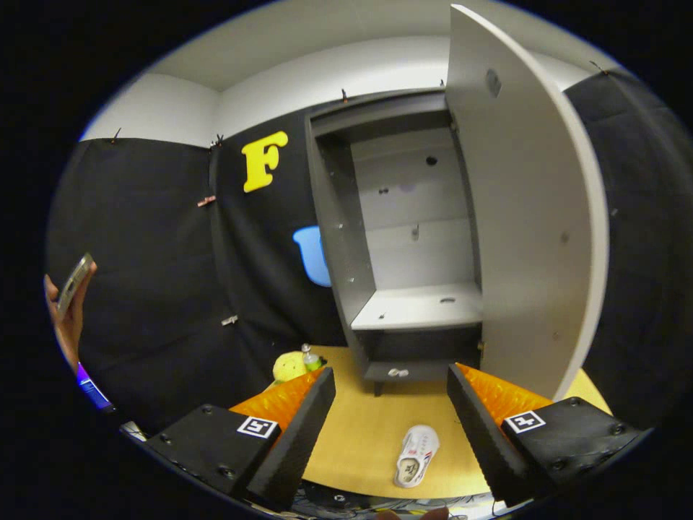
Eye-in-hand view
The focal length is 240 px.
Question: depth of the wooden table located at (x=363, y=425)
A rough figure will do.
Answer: 532mm

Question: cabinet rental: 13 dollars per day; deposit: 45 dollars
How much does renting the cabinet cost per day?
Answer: 13 dollars

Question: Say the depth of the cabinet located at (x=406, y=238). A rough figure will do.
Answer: 754mm

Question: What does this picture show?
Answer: A fisheye view from a gripper facing an open grey cabinet on a light wooden table, with black cloth hung around it.

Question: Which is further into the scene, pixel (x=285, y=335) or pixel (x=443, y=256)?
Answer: pixel (x=285, y=335)

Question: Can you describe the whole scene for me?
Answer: A grey cabinet with its door swung open stands on a light wooden table, and a white handheld device lies in front of it. Black cloth covers the walls behind, with a yellow letter F and a blue U-shaped letter on it. The two jaws of a gripper with orange parts reach in from the bottom, and a hand holding a phone shows at the left edge.

